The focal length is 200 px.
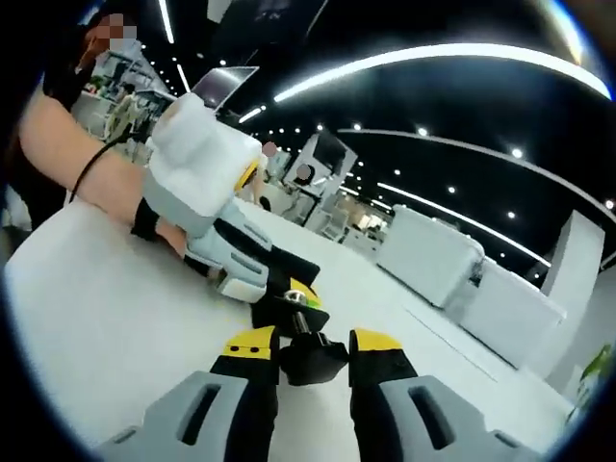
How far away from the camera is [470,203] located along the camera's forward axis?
3.575 metres

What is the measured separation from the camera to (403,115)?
2.750m

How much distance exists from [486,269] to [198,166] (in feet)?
2.469

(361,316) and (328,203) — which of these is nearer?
(361,316)

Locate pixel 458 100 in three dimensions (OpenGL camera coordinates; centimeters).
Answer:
(179.7, 167.0, -169.2)

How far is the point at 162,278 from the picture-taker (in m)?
0.115

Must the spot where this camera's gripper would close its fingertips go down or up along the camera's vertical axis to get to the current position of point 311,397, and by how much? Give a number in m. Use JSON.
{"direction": "down", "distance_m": 0.047}

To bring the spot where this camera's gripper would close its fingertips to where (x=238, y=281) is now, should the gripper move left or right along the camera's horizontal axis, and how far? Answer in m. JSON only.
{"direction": "left", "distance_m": 0.064}

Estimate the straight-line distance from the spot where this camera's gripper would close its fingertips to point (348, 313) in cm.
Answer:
13.6

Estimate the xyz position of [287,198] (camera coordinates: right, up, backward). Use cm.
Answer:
(-32.8, 36.4, -220.0)

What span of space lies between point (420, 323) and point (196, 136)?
1.484ft

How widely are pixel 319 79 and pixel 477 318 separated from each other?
3.342 meters

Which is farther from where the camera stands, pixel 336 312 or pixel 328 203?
pixel 328 203

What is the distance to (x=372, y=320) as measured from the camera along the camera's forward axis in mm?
265

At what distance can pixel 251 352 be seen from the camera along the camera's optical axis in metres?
0.073

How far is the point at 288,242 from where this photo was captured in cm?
42.6

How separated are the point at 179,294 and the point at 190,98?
0.415ft

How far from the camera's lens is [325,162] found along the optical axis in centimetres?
203.1

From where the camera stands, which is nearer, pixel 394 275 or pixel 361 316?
pixel 361 316

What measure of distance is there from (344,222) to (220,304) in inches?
125.78

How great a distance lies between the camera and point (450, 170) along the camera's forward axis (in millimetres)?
3231

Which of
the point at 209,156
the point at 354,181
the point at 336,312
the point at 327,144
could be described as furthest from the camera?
the point at 354,181

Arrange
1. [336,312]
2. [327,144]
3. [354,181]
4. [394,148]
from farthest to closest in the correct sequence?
[354,181]
[394,148]
[327,144]
[336,312]

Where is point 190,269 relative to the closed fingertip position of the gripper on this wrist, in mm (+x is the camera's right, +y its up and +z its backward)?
(-122, 23, -22)

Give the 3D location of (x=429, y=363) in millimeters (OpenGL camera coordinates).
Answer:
(152, -177, -200)

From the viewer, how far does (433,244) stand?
64.9 cm

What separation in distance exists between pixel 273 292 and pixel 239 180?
0.084 metres
